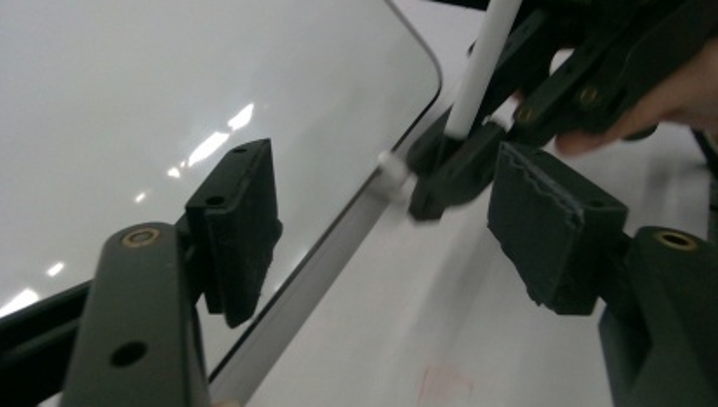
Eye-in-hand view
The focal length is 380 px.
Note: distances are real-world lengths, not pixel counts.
Quick check: how far is pixel <348, 352> from pixel <270, 42>? Tell me briefly. -> About 18.5 centimetres apart.
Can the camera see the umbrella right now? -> no
Along the viewing direction, how far away is the white rod? Answer in a sentence. It may not be in the frame, in which case answer "N/A". -> I'd say 14.4 centimetres.
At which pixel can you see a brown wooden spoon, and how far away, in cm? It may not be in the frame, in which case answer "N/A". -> N/A
